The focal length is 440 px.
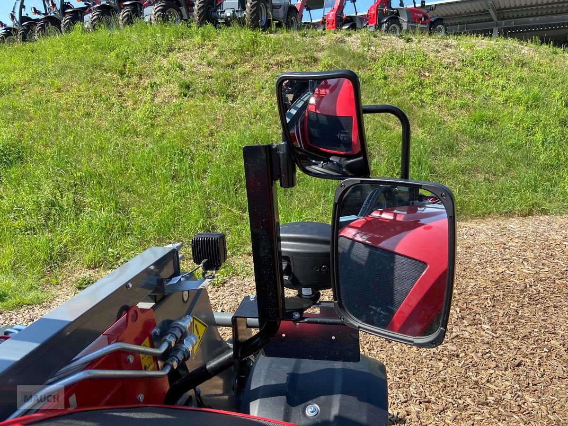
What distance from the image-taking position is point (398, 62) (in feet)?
33.6

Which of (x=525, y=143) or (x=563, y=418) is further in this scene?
(x=525, y=143)

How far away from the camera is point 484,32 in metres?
30.3

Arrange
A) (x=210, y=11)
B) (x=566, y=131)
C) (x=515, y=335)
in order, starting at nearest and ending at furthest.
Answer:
(x=515, y=335)
(x=566, y=131)
(x=210, y=11)

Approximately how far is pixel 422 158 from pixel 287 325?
6327 mm

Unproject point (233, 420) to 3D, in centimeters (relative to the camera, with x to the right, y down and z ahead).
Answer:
(-11, 45, 94)

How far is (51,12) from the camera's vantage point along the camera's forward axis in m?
16.8

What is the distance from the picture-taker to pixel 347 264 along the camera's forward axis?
1.25m

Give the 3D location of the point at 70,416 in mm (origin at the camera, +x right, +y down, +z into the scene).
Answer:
(-402, 385, 825)

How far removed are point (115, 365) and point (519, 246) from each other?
479 cm

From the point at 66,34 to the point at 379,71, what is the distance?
8719 millimetres

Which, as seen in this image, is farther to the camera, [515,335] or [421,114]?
[421,114]

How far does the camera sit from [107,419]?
846mm

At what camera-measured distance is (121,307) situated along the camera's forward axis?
1.31 metres

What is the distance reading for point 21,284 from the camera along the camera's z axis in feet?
15.5

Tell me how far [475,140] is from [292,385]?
767 cm

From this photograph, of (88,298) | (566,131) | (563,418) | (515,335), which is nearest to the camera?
(88,298)

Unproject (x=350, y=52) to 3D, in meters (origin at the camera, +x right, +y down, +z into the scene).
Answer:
(1.58, -3.78, 10.31)

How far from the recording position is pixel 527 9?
2669 centimetres

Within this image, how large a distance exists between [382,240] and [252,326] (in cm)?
80

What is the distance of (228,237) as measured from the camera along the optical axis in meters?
5.38

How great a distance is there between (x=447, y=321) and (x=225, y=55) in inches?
393

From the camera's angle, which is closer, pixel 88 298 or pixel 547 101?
pixel 88 298
